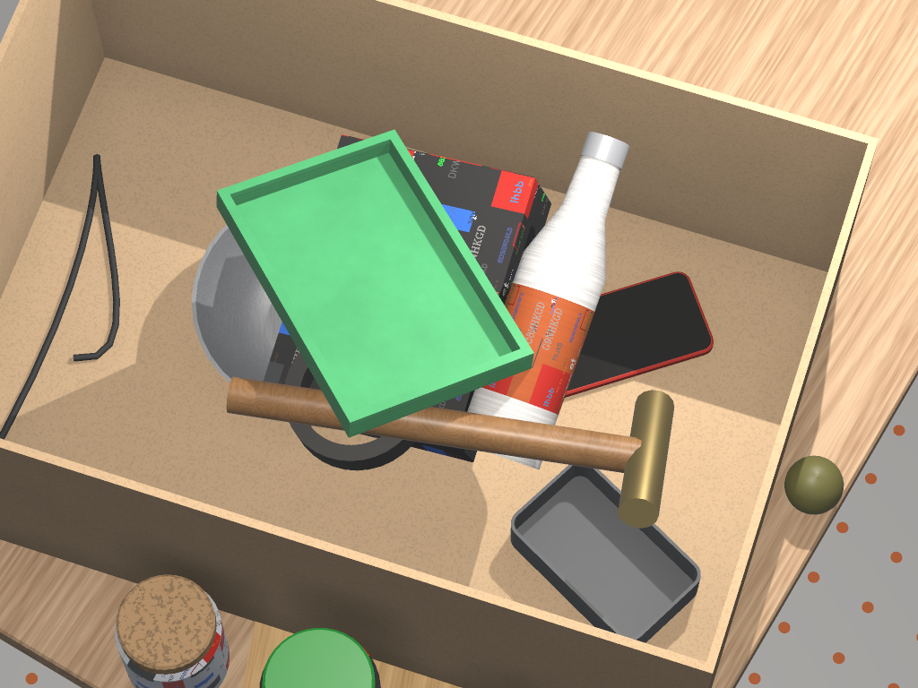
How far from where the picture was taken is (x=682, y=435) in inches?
83.21

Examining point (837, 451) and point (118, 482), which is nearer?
point (118, 482)

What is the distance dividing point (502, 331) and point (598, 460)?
0.110m

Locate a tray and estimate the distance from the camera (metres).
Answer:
[373,282], 1.966 metres

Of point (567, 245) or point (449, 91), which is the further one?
point (449, 91)

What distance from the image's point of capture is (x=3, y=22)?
2.942 m

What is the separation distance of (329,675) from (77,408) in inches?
13.36

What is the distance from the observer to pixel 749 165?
6.724 ft

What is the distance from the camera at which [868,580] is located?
8.876 ft

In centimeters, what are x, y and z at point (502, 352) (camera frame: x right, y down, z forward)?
(2.9, 0.6, 194.1)

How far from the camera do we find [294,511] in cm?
209.2

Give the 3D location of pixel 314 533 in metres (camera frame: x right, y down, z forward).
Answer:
(-0.105, 0.138, 2.086)

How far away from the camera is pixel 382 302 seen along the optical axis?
1957 mm

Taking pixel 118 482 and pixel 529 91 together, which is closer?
pixel 118 482

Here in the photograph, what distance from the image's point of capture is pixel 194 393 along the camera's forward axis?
2.129 metres

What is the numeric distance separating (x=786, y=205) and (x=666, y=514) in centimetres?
24.2

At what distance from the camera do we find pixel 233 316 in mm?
2135

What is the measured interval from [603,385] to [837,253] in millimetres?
262
